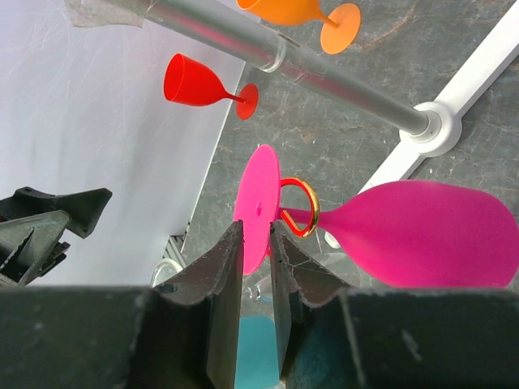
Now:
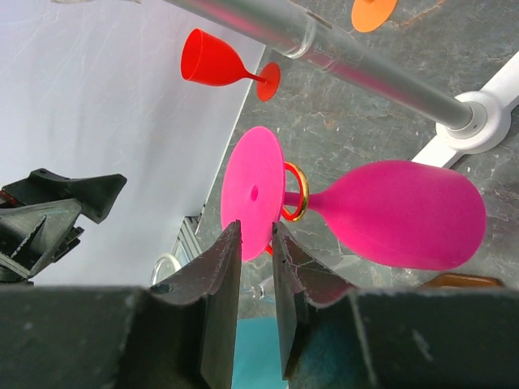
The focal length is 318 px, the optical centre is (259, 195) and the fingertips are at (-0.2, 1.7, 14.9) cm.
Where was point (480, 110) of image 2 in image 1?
[435, 118]
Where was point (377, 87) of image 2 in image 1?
[348, 99]
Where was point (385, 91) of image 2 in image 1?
[355, 103]
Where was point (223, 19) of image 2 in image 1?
[208, 37]
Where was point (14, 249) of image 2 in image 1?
[1, 262]
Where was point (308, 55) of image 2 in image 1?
[281, 69]
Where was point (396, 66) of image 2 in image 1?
[363, 82]
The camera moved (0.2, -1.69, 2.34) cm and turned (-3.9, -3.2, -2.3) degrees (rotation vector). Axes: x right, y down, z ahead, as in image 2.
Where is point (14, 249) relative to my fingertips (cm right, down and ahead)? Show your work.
Match in image 1: (1, 262)
Lens distortion: small
With the camera's turn undone = (1, 262) rotated by (3.9, 3.2, 2.3) degrees = (30, 228)
Shift in y = 228 - 249 = -21 px
Pixels from centre = 228 - 195 = 33 px
Depth = (focal length * move down - pixels from centre * move ahead) / shift = (318 * (-1.69) - 33 * 2.34) / (-21) = (-537.42 - 77.22) / (-21) = -614.64 / (-21) = 29.3 cm
Right of the camera ≈ -23.0 cm
Down from the camera ≈ 5.0 cm
From the fingertips = (right, down, depth) - fingertips = (-23.0, 5.0, 29.3) - (-0.2, 1.7, 14.9) = (-22.8, 3.3, 14.4) cm
Is that point where the fingertips would close? no
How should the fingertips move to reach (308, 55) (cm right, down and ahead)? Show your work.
Match in image 1: (281, 69)
Lens distortion: small
With the camera's turn undone = (281, 69) rotated by (3.9, 3.2, 2.3) degrees = (306, 44)
Shift in y = 44 - 55 = -11 px
Pixels from centre = 44 - 195 = -151 px
Depth = (focal length * move down - pixels from centre * move ahead) / shift = (318 * (-1.69) - (-151) * 2.34) / (-11) = (-537.42 - (-353.34)) / (-11) = -184.08 / (-11) = 16.7 cm
Right of the camera = (x - centre x) * depth / focal length = (308 - 259) * 16.7 / 318 = 2.6 cm
Down from the camera = (y - centre y) * depth / focal length = (55 - 195) * 16.7 / 318 = -7.4 cm
From the fingertips = (right, down, depth) - fingertips = (2.6, -7.4, 16.7) - (-0.2, 1.7, 14.9) = (2.8, -9.1, 1.8) cm
Is that point where the fingertips would close? no
